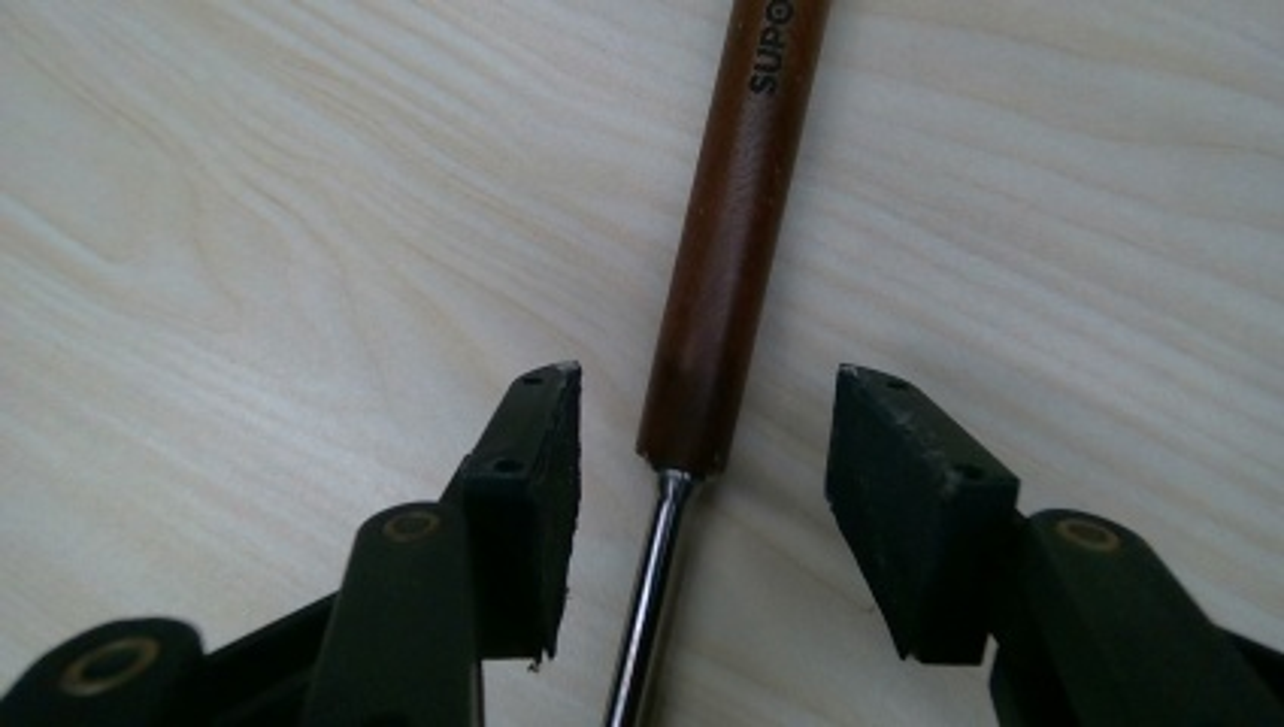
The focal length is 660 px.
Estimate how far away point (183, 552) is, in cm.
14.6
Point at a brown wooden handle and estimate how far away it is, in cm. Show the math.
Location: (764, 31)
Edges: (684, 221), (773, 241)
Span in the image = sqrt((773 - 684)^2 + (241 - 221)^2) = 91 px
True span ≈ 1.7 cm
Distance from the camera = focal length * true span / span in the image = 660 * 1.7 / 91 = 12.3 cm
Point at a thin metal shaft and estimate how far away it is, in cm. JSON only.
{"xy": [679, 483], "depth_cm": 11.4}
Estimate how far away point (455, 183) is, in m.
0.140
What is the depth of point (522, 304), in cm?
13.8
